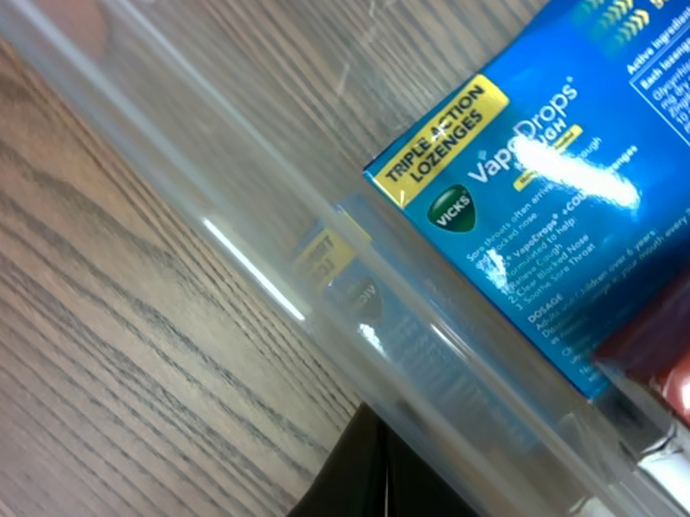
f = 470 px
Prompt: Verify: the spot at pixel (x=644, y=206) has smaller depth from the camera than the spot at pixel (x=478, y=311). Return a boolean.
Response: True

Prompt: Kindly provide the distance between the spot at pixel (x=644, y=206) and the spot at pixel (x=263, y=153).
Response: 11.1 cm.

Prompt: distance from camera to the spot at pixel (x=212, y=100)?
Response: 15.7 cm.

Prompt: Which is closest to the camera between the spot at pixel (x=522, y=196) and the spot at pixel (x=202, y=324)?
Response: The spot at pixel (x=522, y=196).

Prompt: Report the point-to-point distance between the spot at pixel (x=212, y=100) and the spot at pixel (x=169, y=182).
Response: 3.1 cm.

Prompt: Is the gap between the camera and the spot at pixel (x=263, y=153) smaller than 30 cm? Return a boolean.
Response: True

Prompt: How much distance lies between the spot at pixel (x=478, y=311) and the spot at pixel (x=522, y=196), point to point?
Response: 6.0 cm.

